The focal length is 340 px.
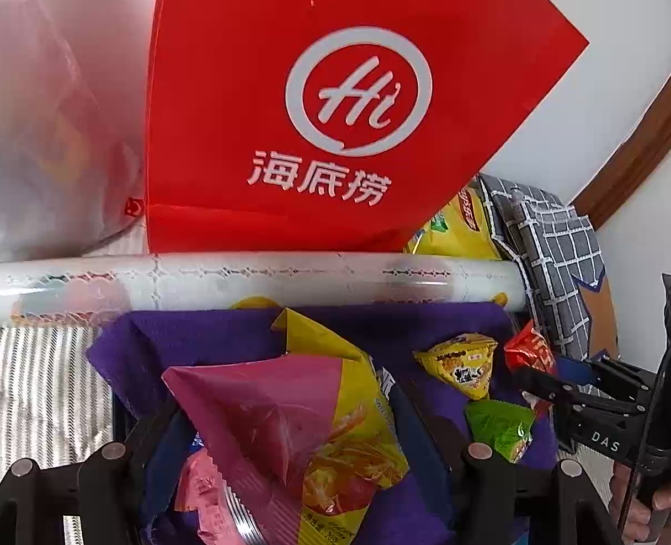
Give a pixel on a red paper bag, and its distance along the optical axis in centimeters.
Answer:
(330, 95), 16.4 centimeters

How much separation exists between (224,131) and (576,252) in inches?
19.39

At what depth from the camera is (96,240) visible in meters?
0.199

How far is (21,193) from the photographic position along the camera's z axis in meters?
0.120

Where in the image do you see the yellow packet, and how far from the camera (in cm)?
(462, 365), 24.4 cm

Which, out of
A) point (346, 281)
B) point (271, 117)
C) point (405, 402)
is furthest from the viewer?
point (346, 281)

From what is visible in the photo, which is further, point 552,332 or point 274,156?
point 552,332

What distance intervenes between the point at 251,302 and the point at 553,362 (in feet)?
0.779

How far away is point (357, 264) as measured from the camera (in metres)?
0.236

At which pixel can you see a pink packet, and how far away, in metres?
[214, 514], 0.112 metres

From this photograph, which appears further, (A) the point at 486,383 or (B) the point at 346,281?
(A) the point at 486,383

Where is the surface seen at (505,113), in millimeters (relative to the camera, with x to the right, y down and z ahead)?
(114, -104, 185)

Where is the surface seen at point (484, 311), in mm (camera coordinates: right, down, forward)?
(144, 35, 301)

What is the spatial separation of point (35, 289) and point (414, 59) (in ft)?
0.800

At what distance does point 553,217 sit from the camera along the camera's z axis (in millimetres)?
423

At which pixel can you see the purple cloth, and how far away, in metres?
(203, 332), 0.187 metres

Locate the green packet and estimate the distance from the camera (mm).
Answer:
[501, 426], 217 mm

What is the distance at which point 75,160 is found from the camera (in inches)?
5.98

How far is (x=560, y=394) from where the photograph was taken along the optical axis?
7.18 inches

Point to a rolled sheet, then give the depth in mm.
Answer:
[192,277], 181 mm

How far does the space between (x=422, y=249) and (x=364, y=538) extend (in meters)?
0.249

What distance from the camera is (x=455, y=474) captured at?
6.6cm

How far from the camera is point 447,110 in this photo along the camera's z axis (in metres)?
0.182
